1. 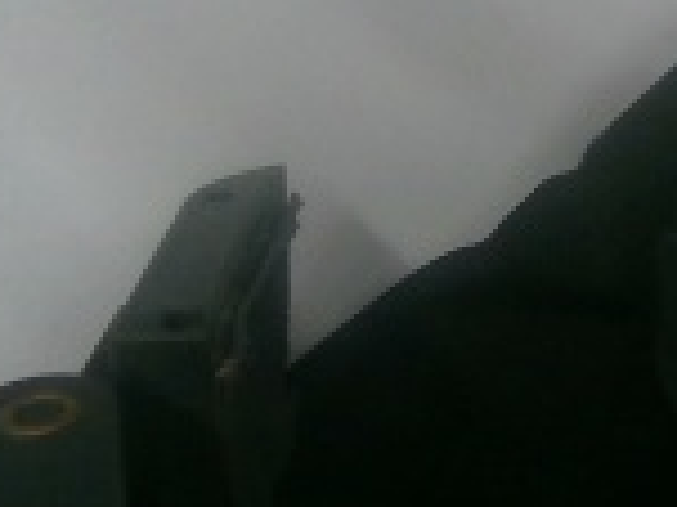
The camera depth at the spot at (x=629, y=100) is 10 cm.
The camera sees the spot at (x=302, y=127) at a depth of 12 cm.
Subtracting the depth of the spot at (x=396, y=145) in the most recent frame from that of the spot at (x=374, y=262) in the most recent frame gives -2 cm.
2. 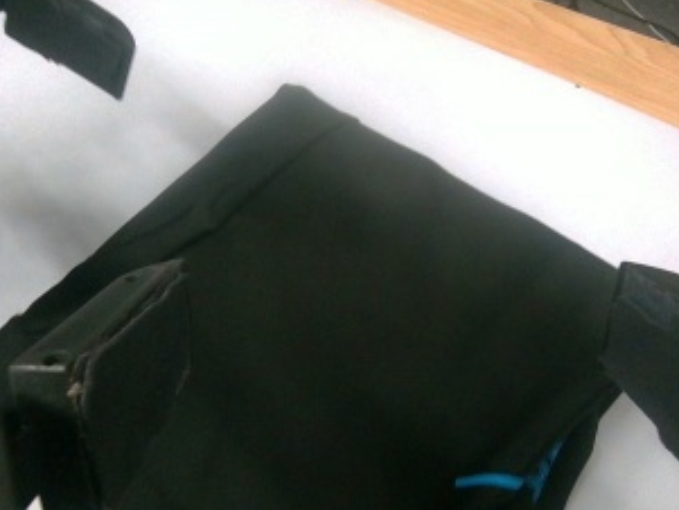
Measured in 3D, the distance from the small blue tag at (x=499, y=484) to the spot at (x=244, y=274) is 13 cm.
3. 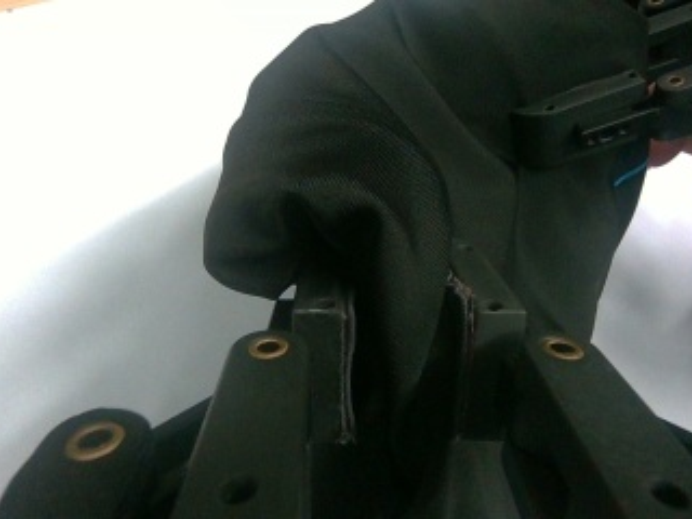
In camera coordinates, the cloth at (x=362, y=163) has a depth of 9 cm.
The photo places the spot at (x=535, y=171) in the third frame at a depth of 17 cm.
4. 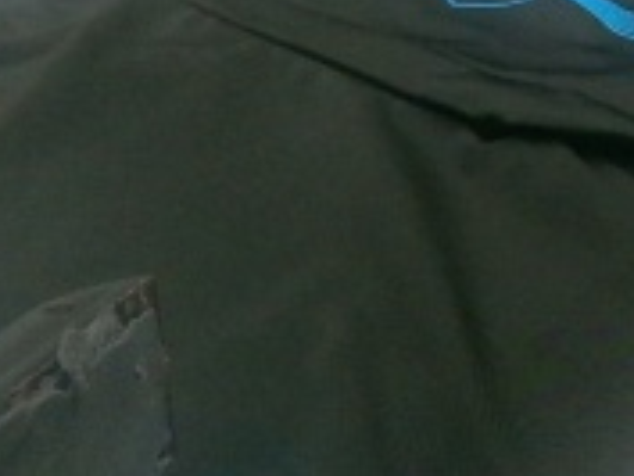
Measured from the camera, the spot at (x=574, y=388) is 19 cm away.
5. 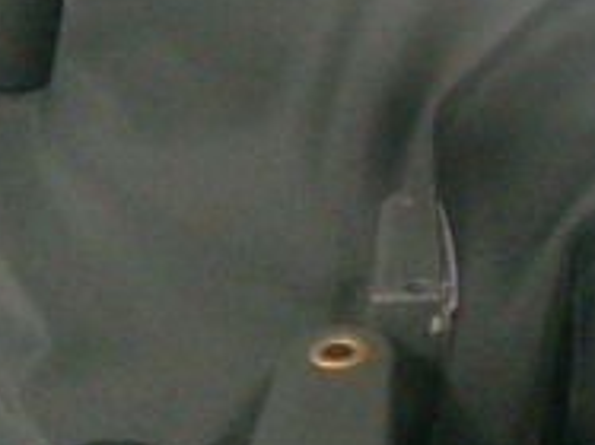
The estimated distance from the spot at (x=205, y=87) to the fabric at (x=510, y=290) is 8 cm.
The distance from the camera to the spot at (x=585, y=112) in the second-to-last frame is 26 cm.
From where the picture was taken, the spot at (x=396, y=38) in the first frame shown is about 12 cm away.
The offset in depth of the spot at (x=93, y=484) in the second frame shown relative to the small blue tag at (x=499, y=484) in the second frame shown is -9 cm.
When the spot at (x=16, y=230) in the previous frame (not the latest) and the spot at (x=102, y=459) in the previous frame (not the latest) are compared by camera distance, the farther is the spot at (x=16, y=230) in the previous frame (not the latest).
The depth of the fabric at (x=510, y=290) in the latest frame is 8 cm.
